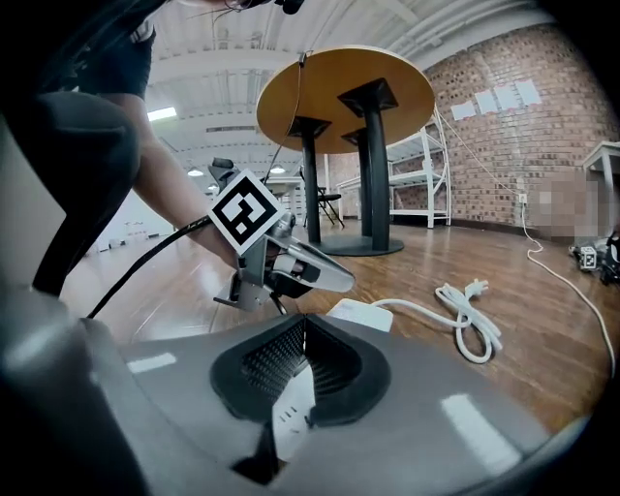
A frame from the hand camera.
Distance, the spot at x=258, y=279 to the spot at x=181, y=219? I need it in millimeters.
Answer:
131
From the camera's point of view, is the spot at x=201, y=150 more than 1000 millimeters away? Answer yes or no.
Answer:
Yes
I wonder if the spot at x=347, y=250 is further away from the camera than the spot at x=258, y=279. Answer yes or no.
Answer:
Yes
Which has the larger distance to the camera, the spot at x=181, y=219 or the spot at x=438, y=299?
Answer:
spot at x=438, y=299
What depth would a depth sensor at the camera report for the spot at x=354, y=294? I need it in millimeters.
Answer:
293
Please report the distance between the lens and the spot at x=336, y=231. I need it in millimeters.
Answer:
1264
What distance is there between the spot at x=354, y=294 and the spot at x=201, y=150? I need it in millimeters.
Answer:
5513
